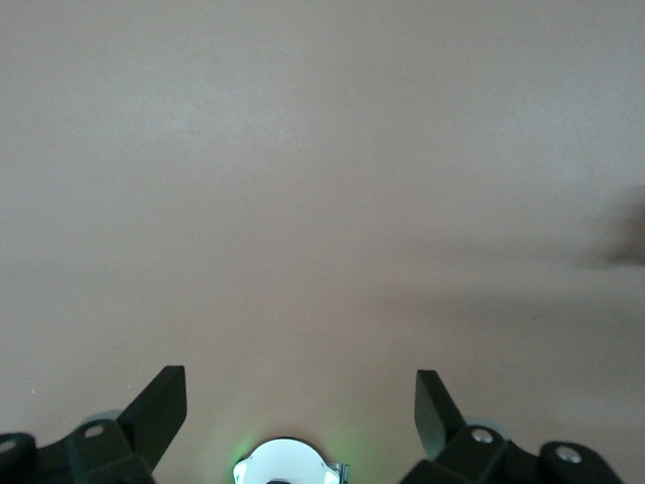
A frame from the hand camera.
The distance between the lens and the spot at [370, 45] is fifty-five centimetres.
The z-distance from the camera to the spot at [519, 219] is fifty-seven centimetres.
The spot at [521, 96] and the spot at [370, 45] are twenty-two centimetres apart.
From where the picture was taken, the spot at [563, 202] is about fifty-six centimetres away.
